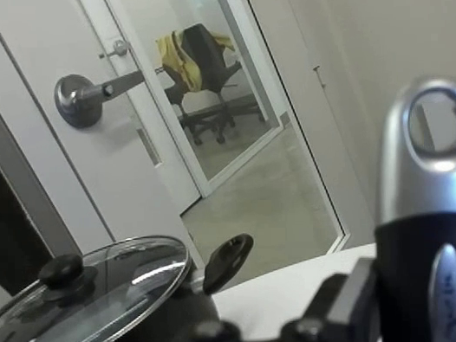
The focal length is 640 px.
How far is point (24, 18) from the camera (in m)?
1.10
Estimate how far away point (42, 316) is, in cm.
69.5
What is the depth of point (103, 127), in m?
1.19
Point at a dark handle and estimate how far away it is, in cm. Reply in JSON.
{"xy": [230, 256], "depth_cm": 66.1}
